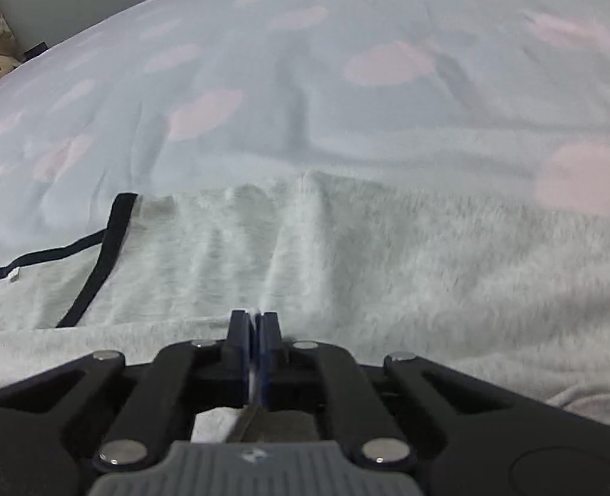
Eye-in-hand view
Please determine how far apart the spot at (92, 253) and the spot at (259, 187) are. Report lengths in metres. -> 0.106
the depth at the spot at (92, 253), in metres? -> 0.235
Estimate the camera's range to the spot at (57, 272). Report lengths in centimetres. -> 23.2
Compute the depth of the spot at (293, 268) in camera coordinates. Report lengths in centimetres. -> 18.6
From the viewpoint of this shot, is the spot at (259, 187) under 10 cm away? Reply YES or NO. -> NO
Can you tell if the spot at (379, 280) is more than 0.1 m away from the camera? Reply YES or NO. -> YES
